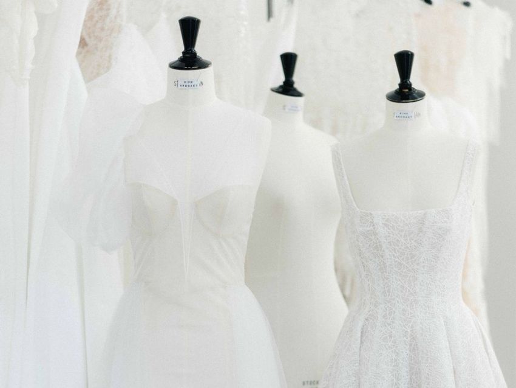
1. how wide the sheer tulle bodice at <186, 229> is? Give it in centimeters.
Approx. 36.2 cm.
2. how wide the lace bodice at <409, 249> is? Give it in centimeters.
Approx. 29.5 cm.
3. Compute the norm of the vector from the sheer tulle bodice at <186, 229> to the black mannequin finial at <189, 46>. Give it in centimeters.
Approx. 45.6 cm.
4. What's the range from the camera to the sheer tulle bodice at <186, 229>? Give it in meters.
Approx. 2.569 m.
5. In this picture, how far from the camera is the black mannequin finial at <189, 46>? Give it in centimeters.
Approx. 261.1 cm.
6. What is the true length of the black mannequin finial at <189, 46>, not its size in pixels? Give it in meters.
Approx. 0.132 m.
